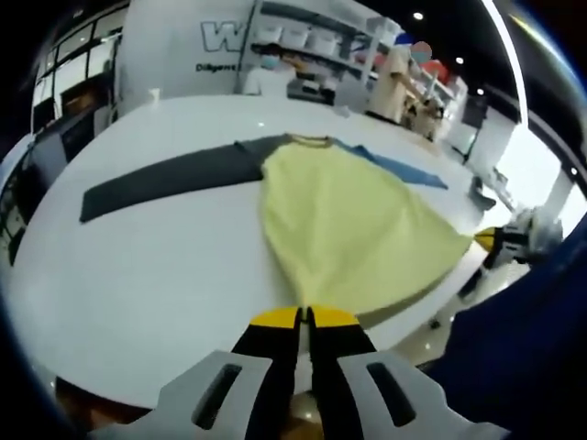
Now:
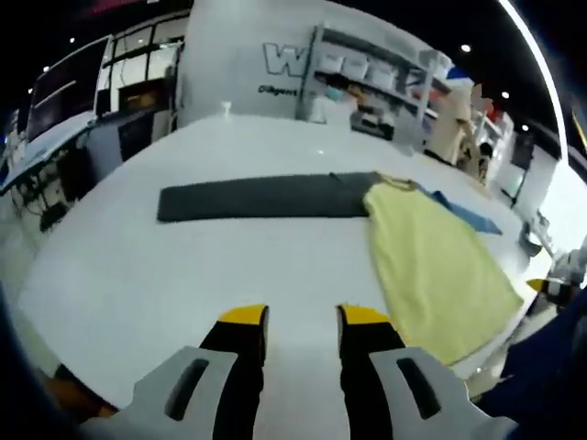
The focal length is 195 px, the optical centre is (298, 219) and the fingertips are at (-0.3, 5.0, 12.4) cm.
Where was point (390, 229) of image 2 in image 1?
[286, 188]
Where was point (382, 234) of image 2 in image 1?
[273, 194]
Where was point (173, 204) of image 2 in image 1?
[93, 201]
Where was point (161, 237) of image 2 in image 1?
[83, 235]
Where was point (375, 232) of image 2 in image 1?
[267, 193]
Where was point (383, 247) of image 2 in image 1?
[273, 206]
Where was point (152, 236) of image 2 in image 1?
[77, 238]
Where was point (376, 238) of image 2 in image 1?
[267, 199]
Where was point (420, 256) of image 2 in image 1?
[322, 209]
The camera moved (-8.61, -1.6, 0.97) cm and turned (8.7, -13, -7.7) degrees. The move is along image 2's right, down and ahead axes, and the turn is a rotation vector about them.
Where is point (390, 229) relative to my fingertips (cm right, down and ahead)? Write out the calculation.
Match in image 1: (286, 188)
Lens distortion: too large to triangulate
Estimated depth ≈ 27.3 cm
Right of the camera ≈ 13.9 cm
Down from the camera ≈ 1.5 cm
From the fingertips = (right, down, depth) - fingertips = (13.9, 1.5, 27.3) - (-0.3, 5.0, 12.4) = (14.2, -3.5, 14.9) cm
If I closed now, would that point be between the fingertips? no
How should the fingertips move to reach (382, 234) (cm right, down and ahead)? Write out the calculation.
Match in image 1: (273, 194)
Lens distortion: too large to triangulate
Estimated depth ≈ 25.8 cm
Right of the camera ≈ 11.8 cm
Down from the camera ≈ 2.1 cm
From the fingertips = (right, down, depth) - fingertips = (11.8, 2.1, 25.8) - (-0.3, 5.0, 12.4) = (12.1, -2.9, 13.4) cm
If I closed now, would that point be between the fingertips? no
